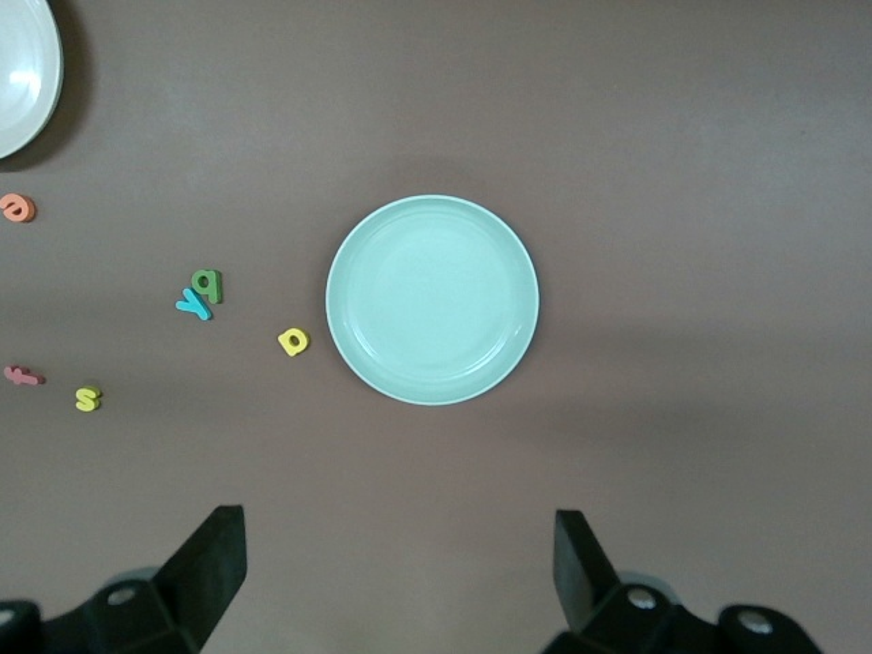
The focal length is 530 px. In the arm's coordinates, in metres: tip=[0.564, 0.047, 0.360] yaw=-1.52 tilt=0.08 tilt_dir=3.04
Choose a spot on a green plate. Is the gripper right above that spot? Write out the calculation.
Green plate: pixel (432, 300)
Going straight down, the gripper lands at: (428, 320)
Gap right in the image ~ 0.004 m
Gap up in the image ~ 0.020 m
Image right, in the arm's axes = (cos(yaw), sin(yaw)) = (cos(-1.52), sin(-1.52)) = (0.051, -0.999)
Image up, in the arm's axes = (-sin(yaw), cos(yaw)) = (0.999, 0.051)
Move = gap right * image right + gap up * image up = 0.004 * (0.051, -0.999) + 0.020 * (0.999, 0.051) = (0.020, -0.003) m
Goal = tip + move = (0.564, 0.047) + (0.020, -0.003) = (0.584, 0.044) m
Length of the move = sqrt(0.020**2 + (-0.003)**2) = 0.02022 m
Lined up (within 0.02 m)? 0.02022 >= 0.02, so no
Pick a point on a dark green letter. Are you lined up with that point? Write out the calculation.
Dark green letter: pixel (207, 285)
Going straight down, the gripper lands at: (428, 320)
Gap right in the image ~ -0.214 m
Gap up in the image ~ 0.038 m
Image right, in the arm's axes = (cos(yaw), sin(yaw)) = (cos(-1.52), sin(-1.52)) = (0.051, -0.999)
Image up, in the arm's axes = (-sin(yaw), cos(yaw)) = (0.999, 0.051)
Move = gap right * image right + gap up * image up = -0.214 * (0.051, -0.999) + 0.038 * (0.999, 0.051) = (0.027, 0.216) m
Goal = tip + move = (0.564, 0.047) + (0.027, 0.216) = (0.591, 0.263) m
Length of the move = sqrt(0.027**2 + 0.216**2) = 0.218 m
Lined up (within 0.02 m)? 0.218 >= 0.02, so no
